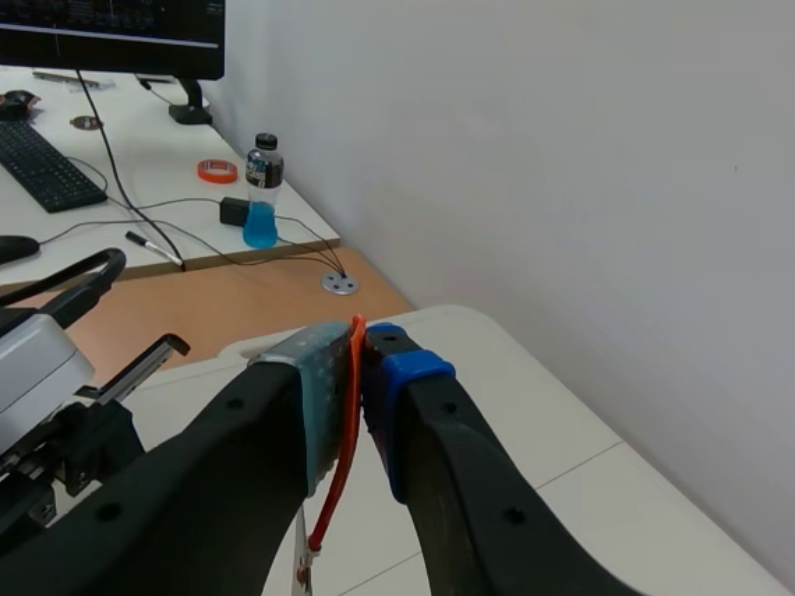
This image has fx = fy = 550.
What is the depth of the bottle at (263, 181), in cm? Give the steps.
Physical size ≈ 22.2 cm
Edge pixels: (261, 248), (266, 135)
Size in the image = sqrt((266 - 261)^2 + (248 - 135)^2) = 113 px
Distance from the camera = focal length * physical size / size in the image = 550 * 22.2 / 113 = 108.1 cm
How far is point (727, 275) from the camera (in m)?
0.589
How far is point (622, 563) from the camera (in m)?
0.484
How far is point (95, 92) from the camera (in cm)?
150.6
